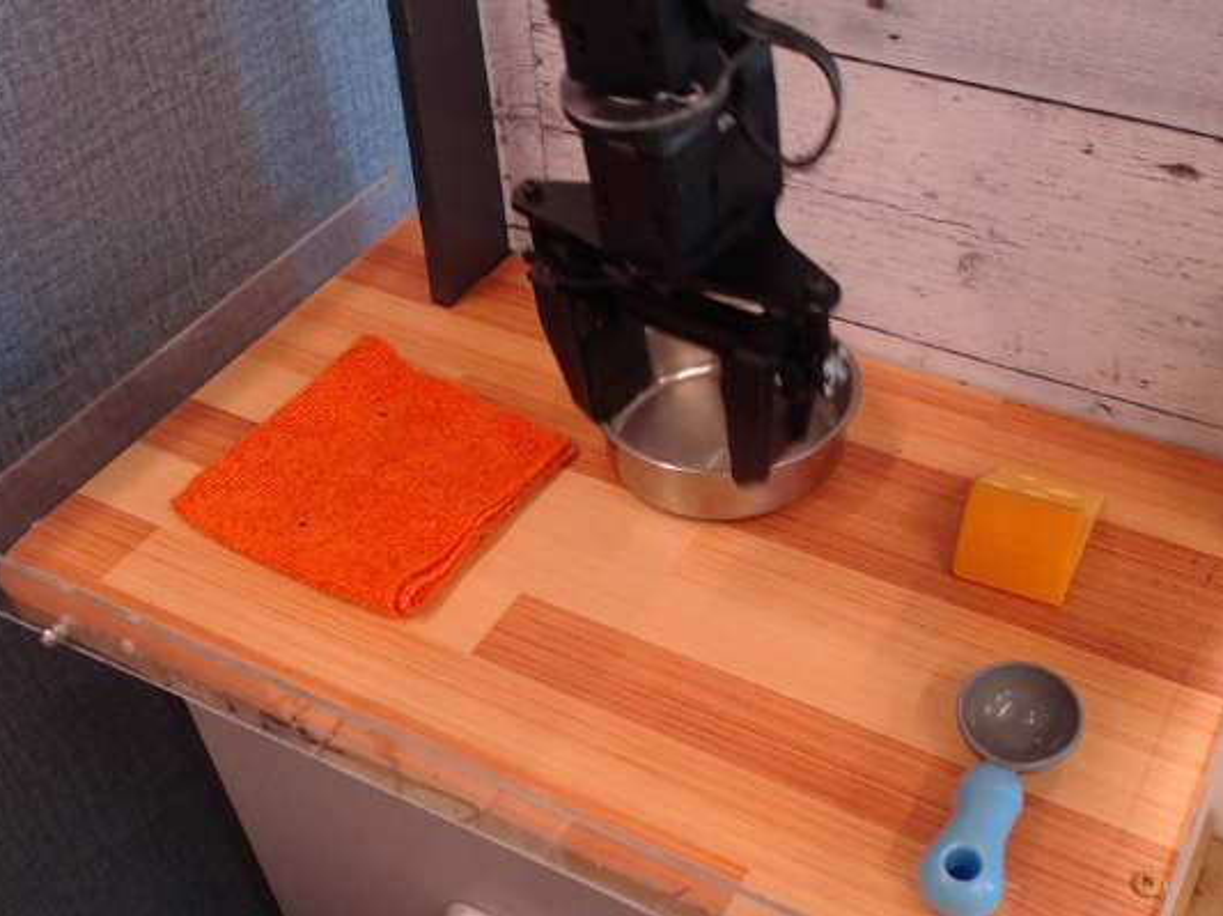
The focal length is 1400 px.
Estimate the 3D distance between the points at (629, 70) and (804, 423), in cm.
11.5
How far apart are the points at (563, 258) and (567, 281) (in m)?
0.007
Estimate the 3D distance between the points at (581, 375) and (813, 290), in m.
0.088
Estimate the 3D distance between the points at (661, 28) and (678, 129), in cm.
2.3
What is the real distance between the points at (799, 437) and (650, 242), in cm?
7.7
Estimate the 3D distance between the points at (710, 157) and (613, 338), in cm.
7.8
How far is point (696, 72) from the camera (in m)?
0.321
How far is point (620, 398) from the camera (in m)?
0.417
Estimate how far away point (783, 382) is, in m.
0.358
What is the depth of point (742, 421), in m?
0.368
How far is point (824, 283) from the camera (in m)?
0.341
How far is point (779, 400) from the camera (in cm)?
36.0
